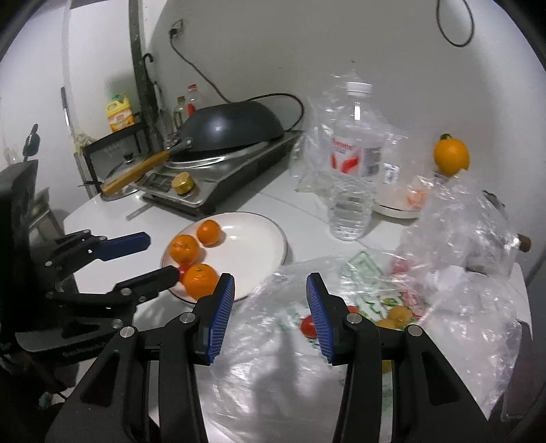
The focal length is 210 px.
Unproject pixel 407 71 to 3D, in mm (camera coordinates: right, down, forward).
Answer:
(339, -375, 330)

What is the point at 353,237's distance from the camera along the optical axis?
0.30 metres

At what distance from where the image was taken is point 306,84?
20.05 inches

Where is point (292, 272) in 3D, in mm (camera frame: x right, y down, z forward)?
(23, 51, 211)

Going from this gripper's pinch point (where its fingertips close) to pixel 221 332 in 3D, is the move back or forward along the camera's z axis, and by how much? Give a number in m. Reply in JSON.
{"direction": "back", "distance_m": 0.048}

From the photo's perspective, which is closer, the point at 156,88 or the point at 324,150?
the point at 324,150

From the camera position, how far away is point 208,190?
334mm

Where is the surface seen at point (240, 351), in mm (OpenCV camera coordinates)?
(-30, 134, 188)

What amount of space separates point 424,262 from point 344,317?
18.0 centimetres

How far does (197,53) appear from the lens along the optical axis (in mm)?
614

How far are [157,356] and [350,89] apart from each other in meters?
0.29

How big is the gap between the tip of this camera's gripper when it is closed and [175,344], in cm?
7.8

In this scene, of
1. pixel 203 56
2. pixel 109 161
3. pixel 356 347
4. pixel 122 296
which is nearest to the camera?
pixel 356 347

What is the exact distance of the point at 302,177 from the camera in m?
0.42

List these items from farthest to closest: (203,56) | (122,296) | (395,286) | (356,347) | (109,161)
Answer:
(109,161), (203,56), (395,286), (122,296), (356,347)

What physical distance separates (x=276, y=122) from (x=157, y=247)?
16.52 inches

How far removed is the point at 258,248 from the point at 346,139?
18.9cm

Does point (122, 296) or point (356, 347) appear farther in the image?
point (122, 296)

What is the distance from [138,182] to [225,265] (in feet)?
1.14

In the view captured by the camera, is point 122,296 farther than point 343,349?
Yes

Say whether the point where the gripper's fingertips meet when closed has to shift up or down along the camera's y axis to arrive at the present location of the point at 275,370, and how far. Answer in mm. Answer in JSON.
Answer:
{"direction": "down", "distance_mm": 108}

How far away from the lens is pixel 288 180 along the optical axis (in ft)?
1.61

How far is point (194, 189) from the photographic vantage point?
1.132 feet

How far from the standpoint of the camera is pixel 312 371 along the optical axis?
164mm

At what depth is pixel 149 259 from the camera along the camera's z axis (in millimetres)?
317

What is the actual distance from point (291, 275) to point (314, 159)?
0.702 ft

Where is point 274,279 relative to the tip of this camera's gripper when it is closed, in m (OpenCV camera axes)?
(0.003, 0.020, 0.075)
